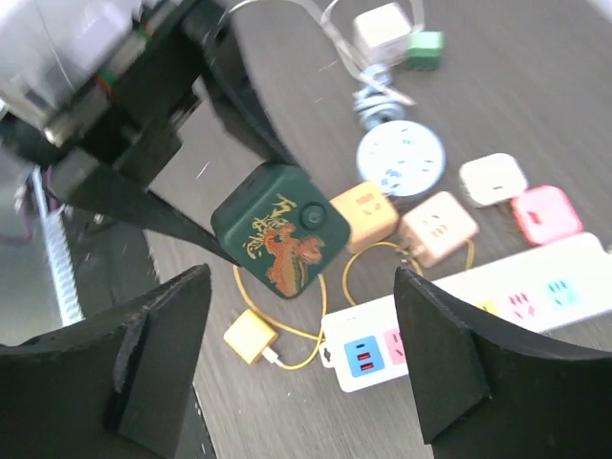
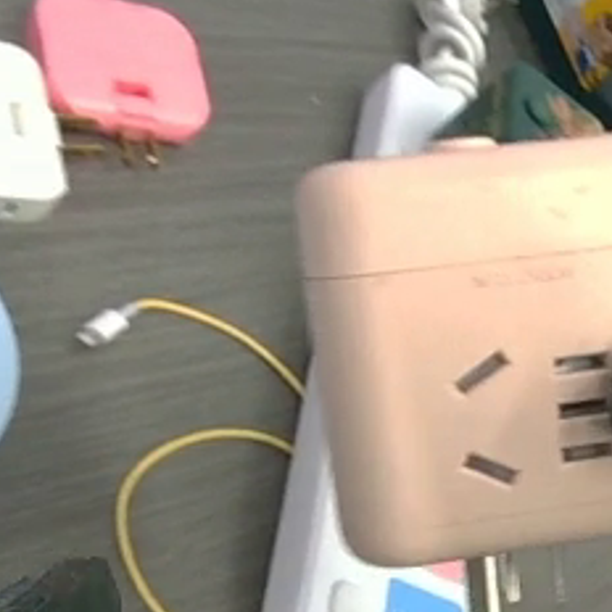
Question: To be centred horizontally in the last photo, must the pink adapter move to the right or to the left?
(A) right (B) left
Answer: (A)

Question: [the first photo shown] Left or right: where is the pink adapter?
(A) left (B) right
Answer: (B)

